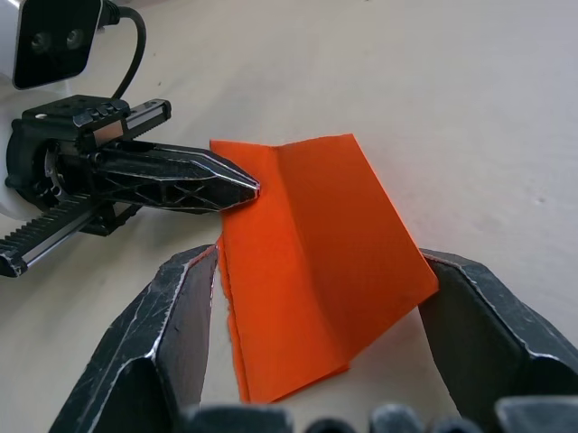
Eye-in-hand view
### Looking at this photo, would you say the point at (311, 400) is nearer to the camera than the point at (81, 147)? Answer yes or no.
yes

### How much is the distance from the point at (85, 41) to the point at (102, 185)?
The distance is about 6.1 cm.

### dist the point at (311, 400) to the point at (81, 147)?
roughly 13.0 cm

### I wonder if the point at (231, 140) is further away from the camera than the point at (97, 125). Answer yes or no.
yes

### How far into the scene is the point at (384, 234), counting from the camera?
11.3 cm.

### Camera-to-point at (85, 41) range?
14.8 cm, roughly.

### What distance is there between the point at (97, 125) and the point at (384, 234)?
Estimated: 12.5 cm.

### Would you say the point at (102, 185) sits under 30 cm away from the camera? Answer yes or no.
yes

